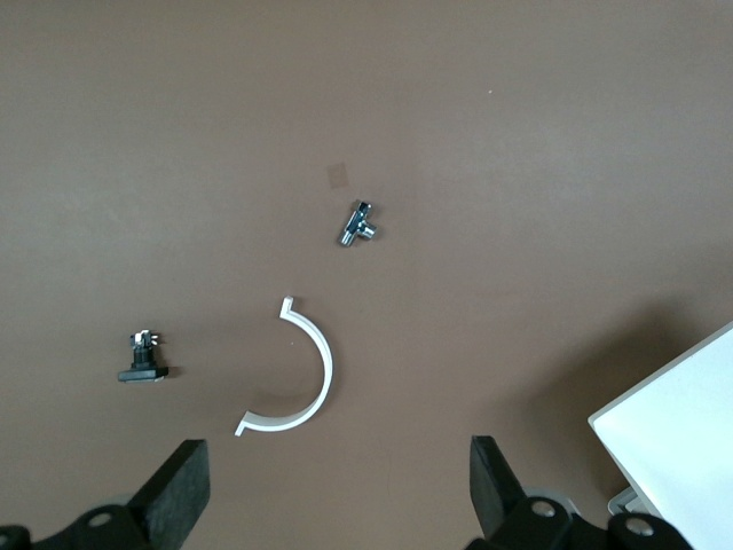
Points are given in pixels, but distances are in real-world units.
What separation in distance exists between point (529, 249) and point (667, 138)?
0.21 m

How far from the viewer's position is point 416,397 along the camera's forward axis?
0.58 meters

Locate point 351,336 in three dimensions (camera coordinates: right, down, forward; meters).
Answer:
(-0.024, 0.072, 0.572)

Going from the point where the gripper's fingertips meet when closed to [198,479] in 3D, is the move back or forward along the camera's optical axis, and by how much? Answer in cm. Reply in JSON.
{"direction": "back", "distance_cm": 2.1}

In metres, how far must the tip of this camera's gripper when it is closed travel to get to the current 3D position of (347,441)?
0.45

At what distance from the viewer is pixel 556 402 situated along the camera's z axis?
580mm

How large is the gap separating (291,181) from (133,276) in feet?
0.78

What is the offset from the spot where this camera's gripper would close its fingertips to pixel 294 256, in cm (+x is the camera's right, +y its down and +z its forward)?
(-8.4, -9.2, 39.7)

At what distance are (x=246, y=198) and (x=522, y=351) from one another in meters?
0.40

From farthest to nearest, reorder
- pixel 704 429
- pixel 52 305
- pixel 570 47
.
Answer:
1. pixel 52 305
2. pixel 570 47
3. pixel 704 429

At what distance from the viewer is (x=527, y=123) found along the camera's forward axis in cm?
54.1

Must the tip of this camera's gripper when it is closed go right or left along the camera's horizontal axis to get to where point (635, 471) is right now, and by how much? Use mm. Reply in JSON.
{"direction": "right", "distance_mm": 262}

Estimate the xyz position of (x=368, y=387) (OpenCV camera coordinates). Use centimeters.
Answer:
(-0.2, 14.1, 58.0)

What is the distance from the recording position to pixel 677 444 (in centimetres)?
42.4

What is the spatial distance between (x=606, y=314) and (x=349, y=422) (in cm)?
36.0

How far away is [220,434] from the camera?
0.59m

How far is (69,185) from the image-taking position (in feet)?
1.82

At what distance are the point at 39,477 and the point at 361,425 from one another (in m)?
0.44

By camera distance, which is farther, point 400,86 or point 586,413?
point 586,413

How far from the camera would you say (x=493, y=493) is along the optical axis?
0.392 ft

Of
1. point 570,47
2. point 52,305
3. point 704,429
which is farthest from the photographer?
point 52,305

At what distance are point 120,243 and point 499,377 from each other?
0.52 meters

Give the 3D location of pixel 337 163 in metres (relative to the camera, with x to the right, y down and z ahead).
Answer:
(-0.040, -0.144, 0.548)

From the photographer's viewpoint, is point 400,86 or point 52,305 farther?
point 52,305

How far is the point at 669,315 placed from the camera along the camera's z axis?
1.857 ft

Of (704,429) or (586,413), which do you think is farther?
(586,413)

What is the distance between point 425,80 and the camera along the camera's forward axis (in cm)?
53.6
